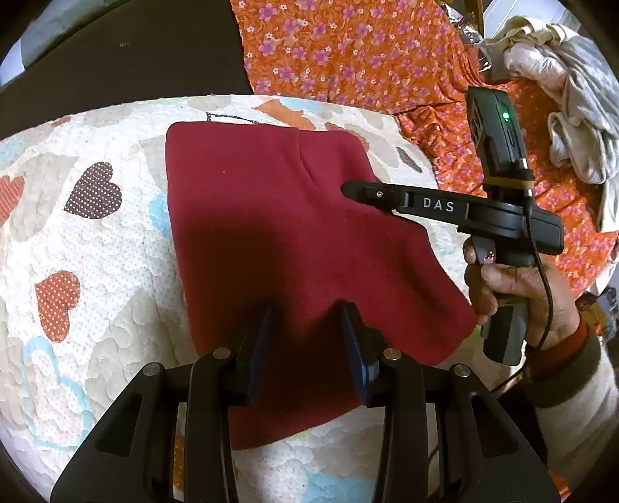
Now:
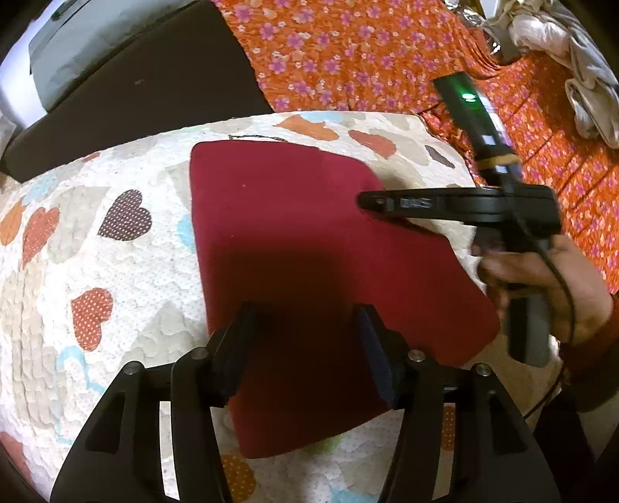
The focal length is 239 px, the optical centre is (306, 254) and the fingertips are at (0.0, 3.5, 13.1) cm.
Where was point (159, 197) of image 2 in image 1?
[130, 172]
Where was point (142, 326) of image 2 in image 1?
[113, 314]
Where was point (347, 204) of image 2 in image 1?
[331, 193]
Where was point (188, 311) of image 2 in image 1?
[161, 300]
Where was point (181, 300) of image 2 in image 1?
[153, 288]
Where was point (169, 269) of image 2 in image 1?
[140, 253]
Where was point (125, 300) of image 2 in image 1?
[94, 286]
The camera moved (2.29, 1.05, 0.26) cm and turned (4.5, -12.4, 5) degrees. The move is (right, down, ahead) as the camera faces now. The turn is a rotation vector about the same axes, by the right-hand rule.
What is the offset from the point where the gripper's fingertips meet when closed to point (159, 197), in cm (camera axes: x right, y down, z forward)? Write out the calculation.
Same point in image 1: (130, 172)
Lens distortion: too large to triangulate
Estimated depth ≈ 23.3 cm
Right of the camera ≈ -17.0 cm
Down from the camera ≈ -6.6 cm
From the fingertips = (right, down, depth) - fingertips = (-17.0, -6.6, 23.3) - (0.0, 3.5, 13.1) = (-17.0, -10.1, 10.2) cm
Is that point where the fingertips would close? no
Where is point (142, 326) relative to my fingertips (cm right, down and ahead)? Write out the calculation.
Same point in image 1: (113, 314)
Lens distortion: too large to triangulate
Estimated depth ≈ 15.7 cm
Right of the camera ≈ -13.6 cm
Down from the camera ≈ 6.0 cm
From the fingertips = (right, down, depth) - fingertips = (-13.6, 6.0, 15.7) - (0.0, 3.5, 13.1) = (-13.6, 2.5, 2.6) cm
Is that point where the fingertips would close? no
